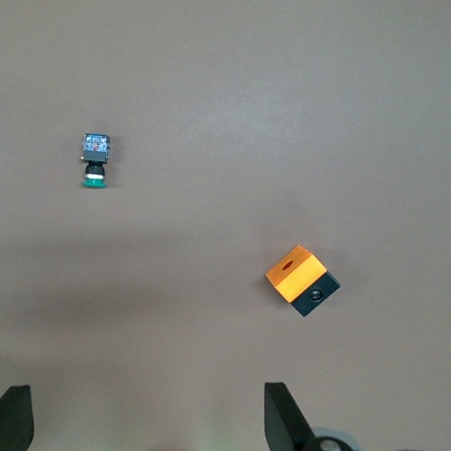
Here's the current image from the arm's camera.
> fingertips—the orange block near (298, 269) distance? Answer in a sentence.
The orange block near (298, 269) is 44.3 centimeters away.
